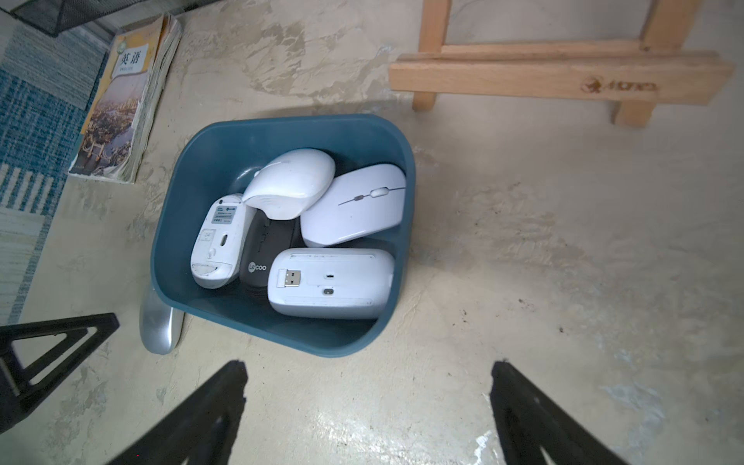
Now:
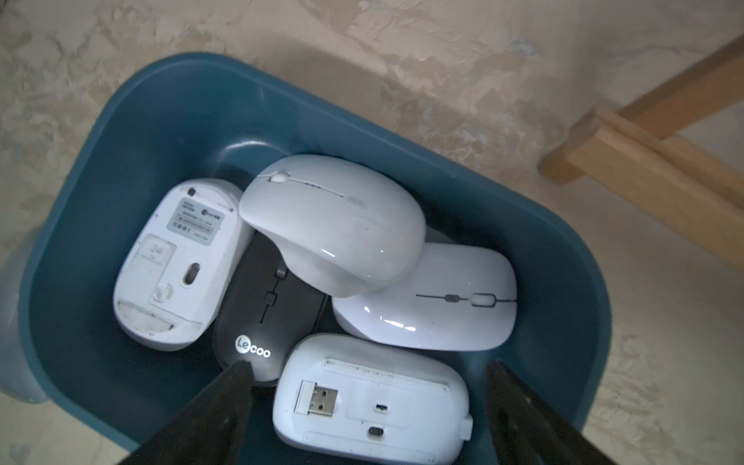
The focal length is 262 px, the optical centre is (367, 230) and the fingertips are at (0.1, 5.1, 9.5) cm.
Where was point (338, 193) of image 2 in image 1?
[277, 163]
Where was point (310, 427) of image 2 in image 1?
[287, 294]
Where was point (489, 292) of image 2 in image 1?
[382, 186]
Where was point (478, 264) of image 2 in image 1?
[374, 174]
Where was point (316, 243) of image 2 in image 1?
[268, 190]
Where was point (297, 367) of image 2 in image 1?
[275, 264]
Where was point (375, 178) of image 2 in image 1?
[298, 149]
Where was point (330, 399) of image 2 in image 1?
[297, 276]
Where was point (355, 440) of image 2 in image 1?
[315, 297]
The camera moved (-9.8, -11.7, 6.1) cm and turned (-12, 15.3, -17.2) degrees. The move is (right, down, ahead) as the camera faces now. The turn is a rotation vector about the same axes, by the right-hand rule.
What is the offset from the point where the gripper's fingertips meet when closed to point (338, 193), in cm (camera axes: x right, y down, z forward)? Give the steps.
Same point in image 1: (277, 163)
Lens distortion: small
Without the rotation = (277, 163) rotated by (12, -15.3, 17.2) degrees = (216, 44)
Shift in y = 44 - 193 = -149 px
Pixels from centre = 44 - 230 = -186 px
Depth = (focal length × move down - pixels from centre × move ahead) / shift = (262 × (-11.7) - (-186) × 6.1) / (-149) = (-3065.4 - (-1134.6)) / (-149) = -1930.8 / (-149) = 13.0 cm
Right of the camera = (x - centre x) × depth / focal length = (338 - 367) × 13.0 / 262 = -1.4 cm
Down from the camera = (y - centre y) × depth / focal length = (193 - 230) × 13.0 / 262 = -1.8 cm
From the fingertips = (right, down, depth) - fingertips = (-1.4, -1.8, 13.0) - (0.1, 5.1, 9.5) = (-1.5, -6.9, 3.5) cm
Between the fingers? no
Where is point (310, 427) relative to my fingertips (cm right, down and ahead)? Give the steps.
Same point in image 1: (287, 294)
Lens distortion: small
Without the rotation = (287, 294) rotated by (12, -15.3, 17.2) degrees = (196, 203)
Shift in y = 203 - 427 = -224 px
Pixels from centre = 203 - 230 = -27 px
Depth = (focal length × move down - pixels from centre × move ahead) / shift = (262 × (-11.7) - (-27) × 6.1) / (-224) = (-3065.4 - (-164.7)) / (-224) = -2900.7 / (-224) = 12.9 cm
Right of the camera ≈ -2.8 cm
Down from the camera ≈ 9.1 cm
From the fingertips = (right, down, depth) - fingertips = (-2.8, 9.1, 12.9) - (0.1, 5.1, 9.5) = (-2.9, 4.0, 3.4) cm
Between the fingers? no
